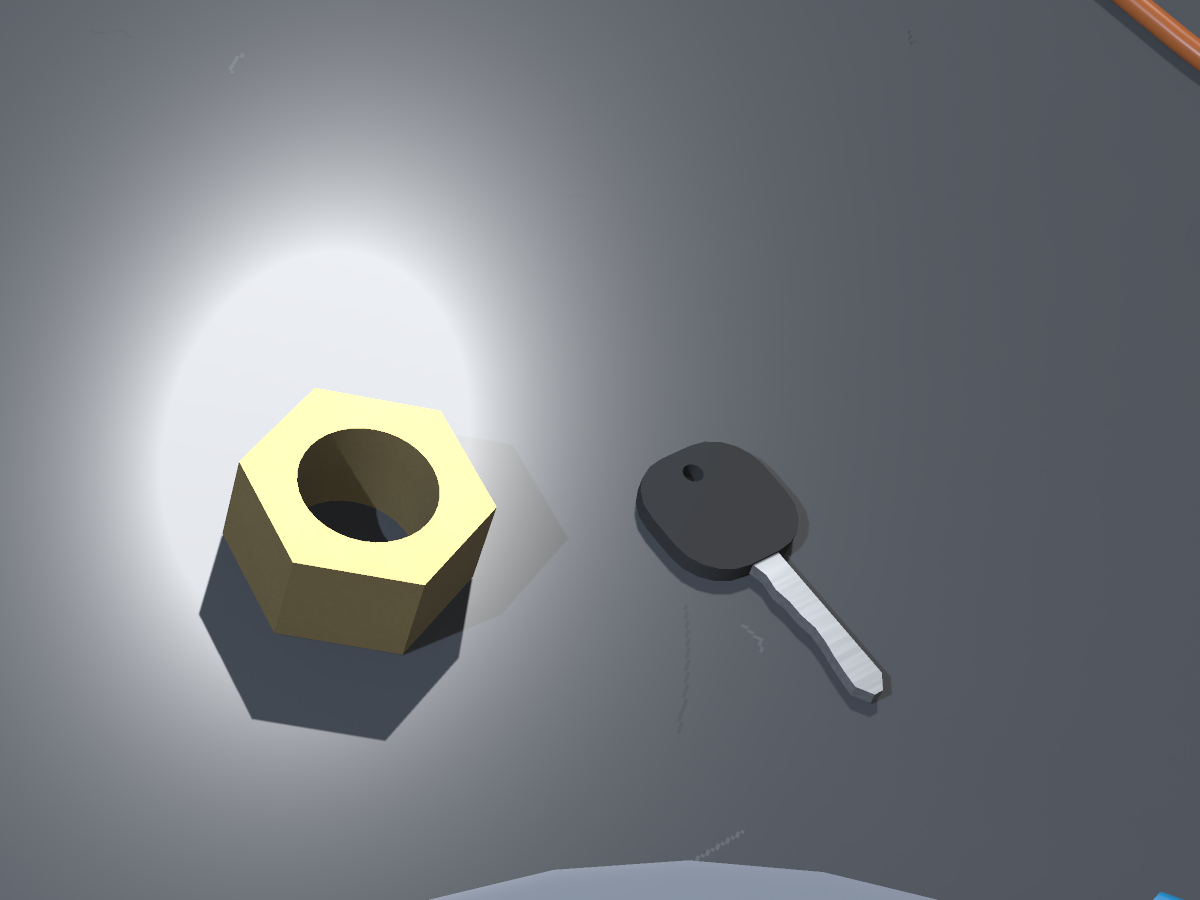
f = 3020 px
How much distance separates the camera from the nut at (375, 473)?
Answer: Roughly 52.9 cm.
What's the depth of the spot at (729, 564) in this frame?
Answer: Roughly 54.2 cm.
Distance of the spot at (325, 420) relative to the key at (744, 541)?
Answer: Roughly 8.1 cm.
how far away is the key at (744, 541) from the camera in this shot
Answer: Roughly 54.6 cm.
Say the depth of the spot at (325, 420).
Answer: Roughly 51.9 cm.
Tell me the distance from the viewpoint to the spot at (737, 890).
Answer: Roughly 48.5 cm.
